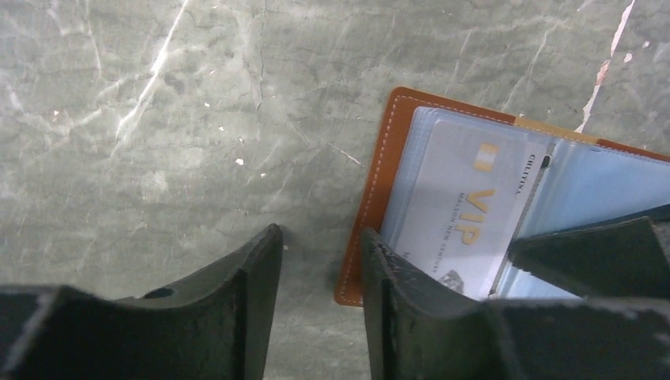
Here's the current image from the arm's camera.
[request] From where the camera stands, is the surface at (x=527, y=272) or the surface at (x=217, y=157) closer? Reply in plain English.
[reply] That would be the surface at (x=217, y=157).
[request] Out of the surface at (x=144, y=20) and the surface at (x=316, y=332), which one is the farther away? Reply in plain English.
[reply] Looks like the surface at (x=316, y=332).
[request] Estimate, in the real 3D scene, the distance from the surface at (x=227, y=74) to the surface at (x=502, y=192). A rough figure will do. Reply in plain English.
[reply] Roughly 0.13 m.
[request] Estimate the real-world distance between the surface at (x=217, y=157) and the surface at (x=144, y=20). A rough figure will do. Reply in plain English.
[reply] roughly 0.06 m
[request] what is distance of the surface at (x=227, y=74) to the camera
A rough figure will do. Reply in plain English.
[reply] Estimated at 0.13 m.
